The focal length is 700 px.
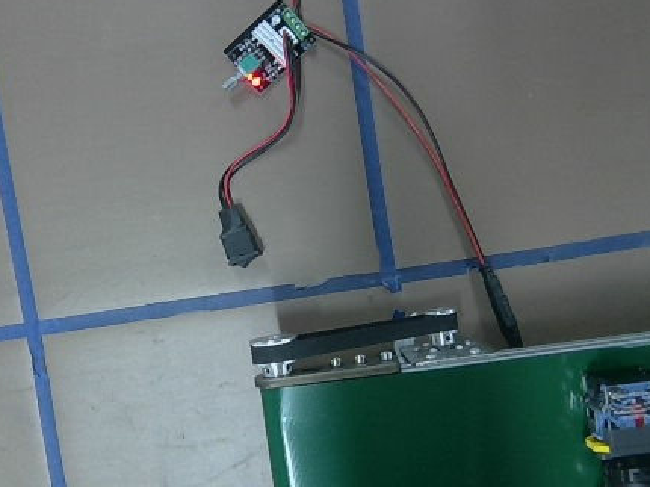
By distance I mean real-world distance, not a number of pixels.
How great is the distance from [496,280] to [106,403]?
269 mm

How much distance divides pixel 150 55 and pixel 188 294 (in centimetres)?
15.6

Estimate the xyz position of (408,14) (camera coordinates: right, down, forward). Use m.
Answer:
(0.053, -0.145, 0.457)

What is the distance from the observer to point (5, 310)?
454 mm

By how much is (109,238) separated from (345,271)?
0.156m

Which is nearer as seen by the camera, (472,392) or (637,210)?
(472,392)

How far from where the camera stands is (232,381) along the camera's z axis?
457 mm

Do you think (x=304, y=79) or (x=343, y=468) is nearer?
(x=343, y=468)

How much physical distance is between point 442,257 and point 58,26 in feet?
0.950

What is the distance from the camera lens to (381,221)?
1.504ft

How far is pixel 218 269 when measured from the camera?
0.457 metres

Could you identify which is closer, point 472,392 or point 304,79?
point 472,392

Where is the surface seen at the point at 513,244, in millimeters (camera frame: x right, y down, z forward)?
(121, 1, 460)

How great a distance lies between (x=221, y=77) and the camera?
455mm

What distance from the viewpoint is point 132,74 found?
0.454m

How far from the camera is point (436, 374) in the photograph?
0.387 m

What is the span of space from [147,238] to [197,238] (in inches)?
1.29

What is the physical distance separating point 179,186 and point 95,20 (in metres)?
0.119

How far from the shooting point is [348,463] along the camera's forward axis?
0.386 m

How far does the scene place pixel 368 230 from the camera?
0.458 metres

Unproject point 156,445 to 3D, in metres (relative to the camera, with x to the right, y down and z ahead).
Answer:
(-0.113, 0.135, 0.457)
